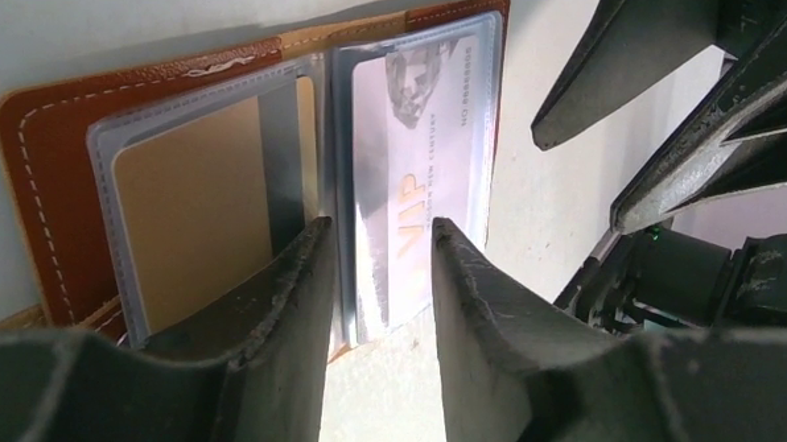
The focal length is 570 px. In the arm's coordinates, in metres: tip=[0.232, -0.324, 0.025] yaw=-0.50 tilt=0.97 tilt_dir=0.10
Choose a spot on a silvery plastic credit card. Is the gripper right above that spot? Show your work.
Silvery plastic credit card: at (420, 148)
Going straight down, the gripper lands at: (356, 219)
Error right in the image ≈ 0.026 m
Error up in the image ≈ 0.013 m
Image right, in the arm's axes = (cos(yaw), sin(yaw)) = (cos(-0.50), sin(-0.50)) = (0.878, -0.479)
Image up, in the arm's axes = (-sin(yaw), cos(yaw)) = (0.479, 0.878)
Move = error right * image right + error up * image up = 0.026 * (0.878, -0.479) + 0.013 * (0.479, 0.878) = (0.029, -0.001) m
Target = tip + move = (0.232, -0.324) + (0.029, -0.001) = (0.261, -0.325) m
Distance to move = sqrt(0.029^2 + (-0.001)^2) = 0.029 m
Lined up (within 0.02 m)? 0.029 >= 0.02, so no
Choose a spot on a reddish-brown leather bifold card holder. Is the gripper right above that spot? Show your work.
Reddish-brown leather bifold card holder: at (42, 153)
Going straight down, the gripper lands at: (356, 219)
Error right in the image ≈ -0.069 m
Error up in the image ≈ 0.039 m
Image right, in the arm's axes = (cos(yaw), sin(yaw)) = (cos(-0.50), sin(-0.50)) = (0.878, -0.479)
Image up, in the arm's axes = (-sin(yaw), cos(yaw)) = (0.479, 0.878)
Move = error right * image right + error up * image up = -0.069 * (0.878, -0.479) + 0.039 * (0.479, 0.878) = (-0.042, 0.067) m
Target = tip + move = (0.232, -0.324) + (-0.042, 0.067) = (0.190, -0.257) m
Distance to move = sqrt((-0.042)^2 + 0.067^2) = 0.079 m
Lined up (within 0.02 m)? 0.079 >= 0.02, so no
